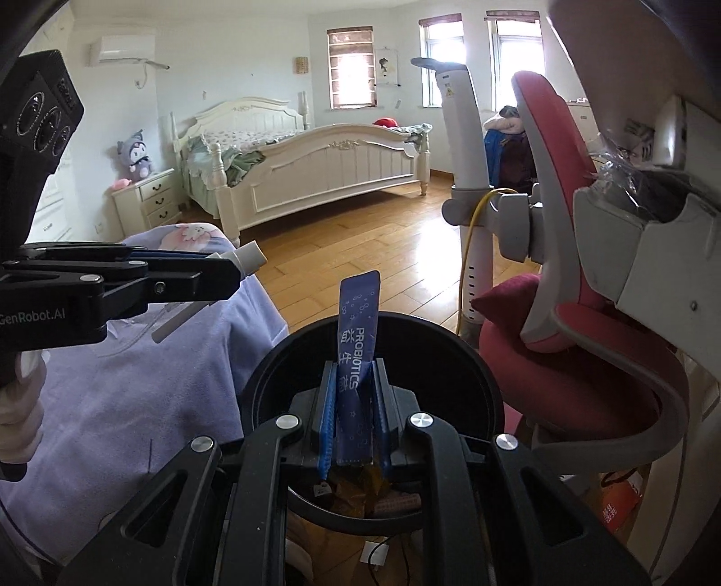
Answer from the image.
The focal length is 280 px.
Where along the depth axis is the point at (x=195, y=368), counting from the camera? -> The point at (x=195, y=368) is at a depth of 17 cm.
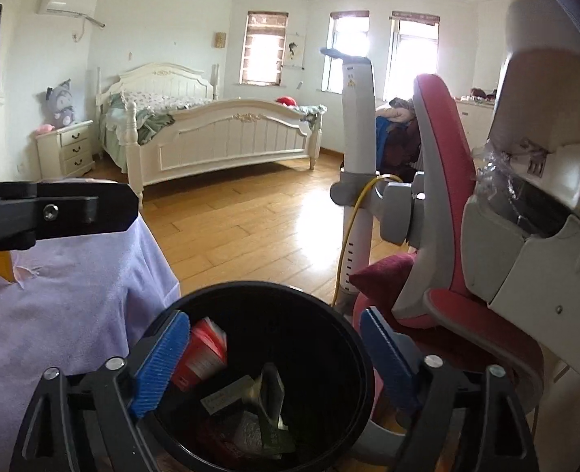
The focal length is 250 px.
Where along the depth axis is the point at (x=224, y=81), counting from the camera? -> The point at (x=224, y=81) is at a depth of 332 cm.
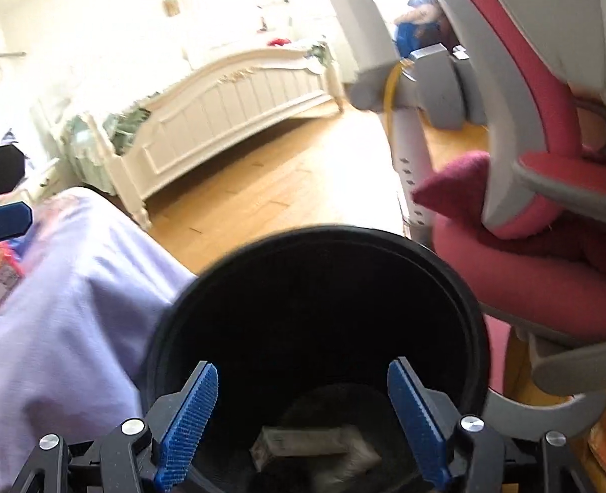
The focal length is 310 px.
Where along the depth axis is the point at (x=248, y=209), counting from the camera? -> The point at (x=248, y=209) is at a depth of 134 cm.
